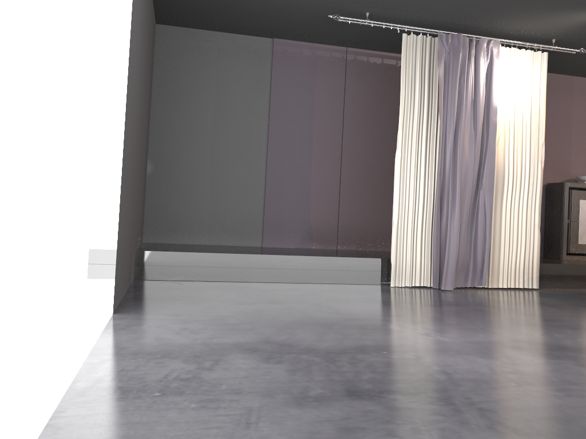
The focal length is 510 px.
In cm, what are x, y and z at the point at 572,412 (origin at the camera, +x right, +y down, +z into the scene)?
(119, 93, 216)

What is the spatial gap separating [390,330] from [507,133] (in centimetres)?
348

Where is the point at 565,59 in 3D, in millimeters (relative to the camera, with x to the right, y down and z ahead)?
(3646, -1811, 6777)

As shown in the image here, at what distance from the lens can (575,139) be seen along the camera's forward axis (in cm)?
752

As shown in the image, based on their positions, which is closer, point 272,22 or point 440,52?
point 440,52

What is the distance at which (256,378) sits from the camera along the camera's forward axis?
239 centimetres

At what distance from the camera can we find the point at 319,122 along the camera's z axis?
6665mm

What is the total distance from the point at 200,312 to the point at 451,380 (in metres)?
1.95

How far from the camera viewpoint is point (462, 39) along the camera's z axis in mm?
5680

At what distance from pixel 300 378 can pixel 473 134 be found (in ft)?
13.6

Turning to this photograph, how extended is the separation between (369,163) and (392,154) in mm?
357

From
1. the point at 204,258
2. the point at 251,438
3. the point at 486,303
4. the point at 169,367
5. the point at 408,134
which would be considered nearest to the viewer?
the point at 251,438

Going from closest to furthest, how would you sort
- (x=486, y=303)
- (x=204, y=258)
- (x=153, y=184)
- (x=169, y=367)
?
1. (x=169, y=367)
2. (x=486, y=303)
3. (x=204, y=258)
4. (x=153, y=184)

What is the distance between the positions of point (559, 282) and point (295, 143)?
3715 millimetres

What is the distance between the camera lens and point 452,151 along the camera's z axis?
221 inches

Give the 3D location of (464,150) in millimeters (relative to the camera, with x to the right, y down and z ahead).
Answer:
(1916, -489, 5648)

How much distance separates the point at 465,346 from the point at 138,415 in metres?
2.11

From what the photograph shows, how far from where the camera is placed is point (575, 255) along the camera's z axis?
23.1 feet

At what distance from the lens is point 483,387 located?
2.42 meters

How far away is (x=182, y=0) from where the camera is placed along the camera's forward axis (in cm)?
548

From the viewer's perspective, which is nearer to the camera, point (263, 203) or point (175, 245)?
point (175, 245)

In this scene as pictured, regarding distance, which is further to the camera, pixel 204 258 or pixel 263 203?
pixel 263 203

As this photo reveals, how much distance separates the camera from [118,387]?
7.14 feet
